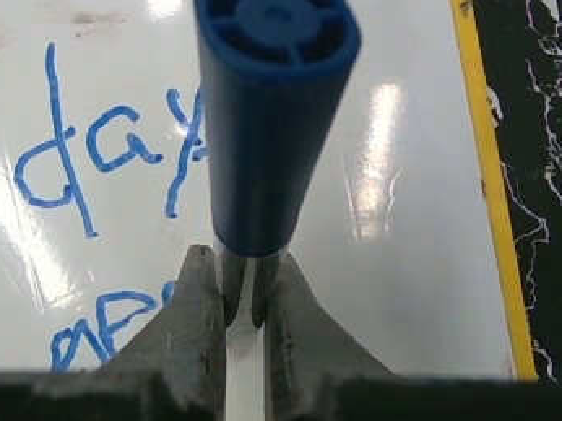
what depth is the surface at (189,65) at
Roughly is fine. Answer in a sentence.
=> The camera is separated from the surface at (189,65) by 18 centimetres.
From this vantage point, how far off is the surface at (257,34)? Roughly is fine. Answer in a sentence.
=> The surface at (257,34) lies at roughly 5 centimetres from the camera.
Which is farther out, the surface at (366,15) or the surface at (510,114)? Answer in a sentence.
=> For the surface at (366,15) versus the surface at (510,114), the deeper object is the surface at (510,114).
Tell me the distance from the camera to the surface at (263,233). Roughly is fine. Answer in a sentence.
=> From where the picture was taken, the surface at (263,233) is about 8 centimetres away.
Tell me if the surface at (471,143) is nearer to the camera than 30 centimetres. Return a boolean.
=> true
